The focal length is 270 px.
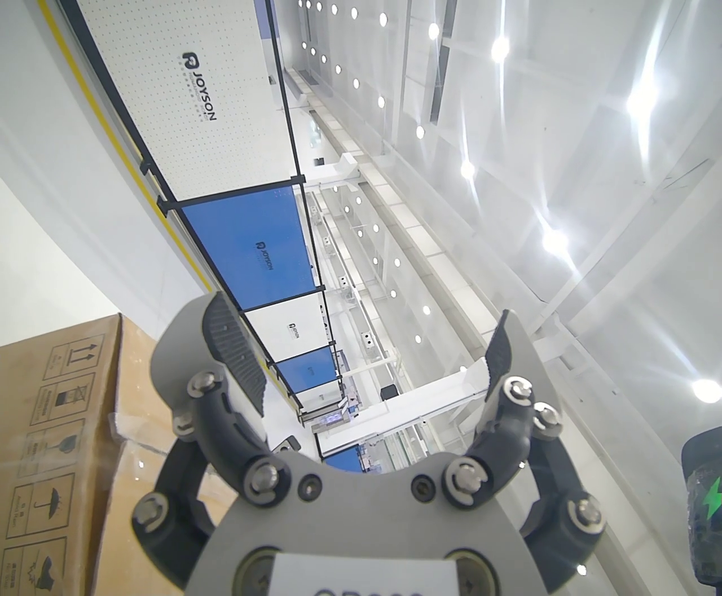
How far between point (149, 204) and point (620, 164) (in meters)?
6.729

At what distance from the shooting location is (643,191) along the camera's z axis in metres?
4.208

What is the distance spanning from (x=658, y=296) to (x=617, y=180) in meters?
2.195

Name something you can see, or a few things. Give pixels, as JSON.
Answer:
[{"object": "box", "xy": [56, 452]}]

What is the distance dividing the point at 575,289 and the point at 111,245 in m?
7.579

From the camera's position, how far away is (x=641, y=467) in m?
5.165

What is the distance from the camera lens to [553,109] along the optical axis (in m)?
5.052

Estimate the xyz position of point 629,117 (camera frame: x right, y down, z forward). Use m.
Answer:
(4.323, -2.989, 4.007)

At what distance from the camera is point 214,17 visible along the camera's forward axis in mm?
1430

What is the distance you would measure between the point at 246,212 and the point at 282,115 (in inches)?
33.50

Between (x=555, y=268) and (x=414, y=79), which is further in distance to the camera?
(x=414, y=79)

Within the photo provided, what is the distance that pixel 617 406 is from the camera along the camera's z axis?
5.503 meters

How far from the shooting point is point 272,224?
99.30 inches

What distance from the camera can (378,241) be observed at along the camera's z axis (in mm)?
10371

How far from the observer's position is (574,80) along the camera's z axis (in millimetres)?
4510

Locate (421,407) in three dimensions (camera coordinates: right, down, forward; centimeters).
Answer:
(131.7, 265.9, 652.9)

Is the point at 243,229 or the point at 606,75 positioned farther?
the point at 606,75

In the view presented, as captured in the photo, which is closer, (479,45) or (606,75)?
(606,75)
